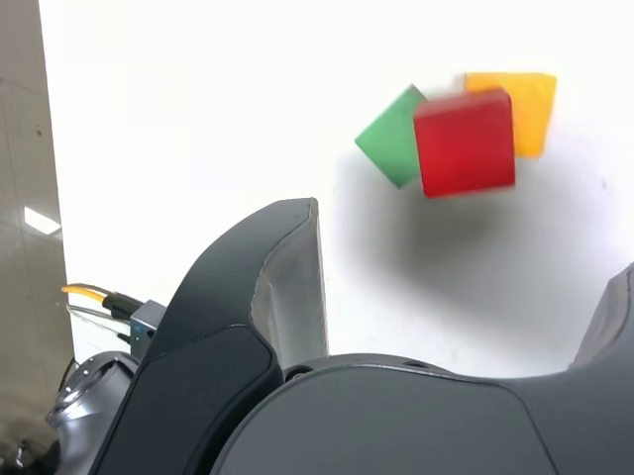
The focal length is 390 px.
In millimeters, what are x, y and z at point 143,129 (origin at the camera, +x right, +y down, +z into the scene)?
(-138, -88, 310)

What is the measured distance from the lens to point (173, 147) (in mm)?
309

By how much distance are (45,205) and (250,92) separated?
1.626m

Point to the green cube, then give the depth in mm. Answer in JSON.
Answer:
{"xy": [392, 139], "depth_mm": 238}

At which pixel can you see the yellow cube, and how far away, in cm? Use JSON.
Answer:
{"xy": [530, 110], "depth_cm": 19.2}

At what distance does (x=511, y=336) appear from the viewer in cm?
29.7

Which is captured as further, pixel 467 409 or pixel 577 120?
pixel 577 120

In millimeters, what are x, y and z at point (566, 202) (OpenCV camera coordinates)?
(160, -23, 242)

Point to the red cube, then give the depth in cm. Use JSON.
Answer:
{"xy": [463, 142], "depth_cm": 17.0}

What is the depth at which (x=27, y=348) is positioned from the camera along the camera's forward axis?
6.623 ft

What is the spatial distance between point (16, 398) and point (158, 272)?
266.3cm

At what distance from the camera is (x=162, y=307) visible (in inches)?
15.56

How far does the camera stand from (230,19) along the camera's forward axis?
0.253 m

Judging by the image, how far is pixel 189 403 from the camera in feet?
0.204

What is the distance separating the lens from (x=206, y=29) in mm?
260

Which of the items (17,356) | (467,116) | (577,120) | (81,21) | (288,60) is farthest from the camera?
(17,356)

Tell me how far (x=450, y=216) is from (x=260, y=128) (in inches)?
5.88

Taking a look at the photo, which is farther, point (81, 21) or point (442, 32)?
point (81, 21)

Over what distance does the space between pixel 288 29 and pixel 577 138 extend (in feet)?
0.614

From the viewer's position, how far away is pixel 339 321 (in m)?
0.340
